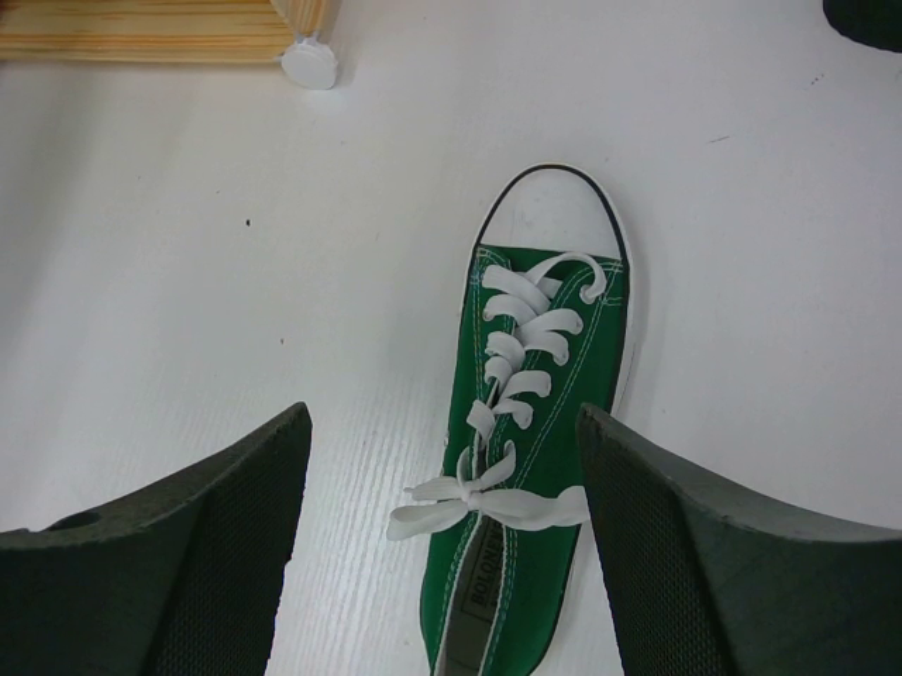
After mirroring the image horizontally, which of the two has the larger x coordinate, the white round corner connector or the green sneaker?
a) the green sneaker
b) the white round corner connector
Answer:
b
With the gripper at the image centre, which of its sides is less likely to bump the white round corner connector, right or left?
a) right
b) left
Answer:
a
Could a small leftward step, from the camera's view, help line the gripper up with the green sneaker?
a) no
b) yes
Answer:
a
